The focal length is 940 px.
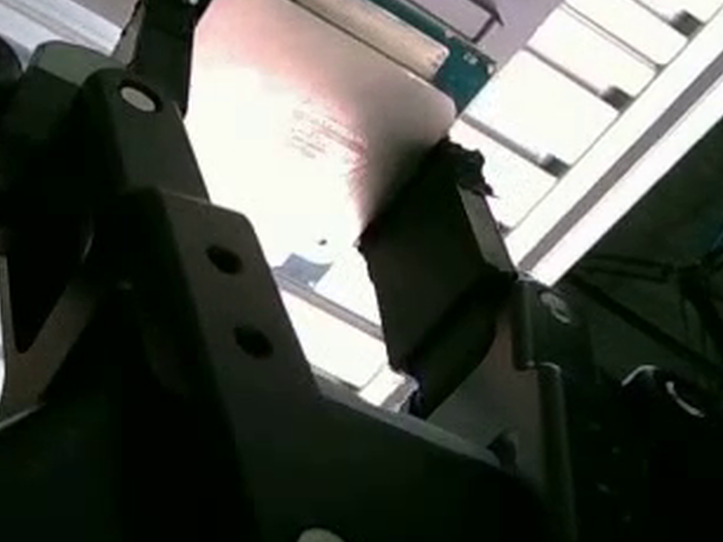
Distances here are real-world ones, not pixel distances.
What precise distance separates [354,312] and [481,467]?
38.0cm

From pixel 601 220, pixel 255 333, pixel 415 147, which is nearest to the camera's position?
pixel 255 333

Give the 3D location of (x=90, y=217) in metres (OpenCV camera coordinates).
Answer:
(-0.028, -0.005, 0.095)

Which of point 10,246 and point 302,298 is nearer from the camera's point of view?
point 10,246

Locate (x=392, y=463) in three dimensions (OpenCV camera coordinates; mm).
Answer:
(2, 16, 83)

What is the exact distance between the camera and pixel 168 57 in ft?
0.398

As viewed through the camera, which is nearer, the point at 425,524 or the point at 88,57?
the point at 425,524

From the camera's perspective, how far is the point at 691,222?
4.779 ft

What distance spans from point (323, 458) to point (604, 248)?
145.1 cm

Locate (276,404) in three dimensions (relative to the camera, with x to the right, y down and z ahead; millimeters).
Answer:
(-7, 10, 73)

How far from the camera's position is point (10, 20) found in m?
0.366

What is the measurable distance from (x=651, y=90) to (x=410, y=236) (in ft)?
0.947

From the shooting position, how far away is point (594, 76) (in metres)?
0.400

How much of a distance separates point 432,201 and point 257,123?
0.097 ft

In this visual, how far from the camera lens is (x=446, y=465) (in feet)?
0.287

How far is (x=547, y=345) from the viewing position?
0.374ft

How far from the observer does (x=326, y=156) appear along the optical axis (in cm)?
14.9

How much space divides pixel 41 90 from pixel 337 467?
0.060 meters

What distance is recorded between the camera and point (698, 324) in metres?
1.393

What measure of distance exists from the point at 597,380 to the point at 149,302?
2.16 inches

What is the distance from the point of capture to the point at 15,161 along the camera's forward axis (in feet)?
0.329

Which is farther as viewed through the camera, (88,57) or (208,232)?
(88,57)

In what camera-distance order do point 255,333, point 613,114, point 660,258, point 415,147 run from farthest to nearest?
point 660,258, point 613,114, point 415,147, point 255,333
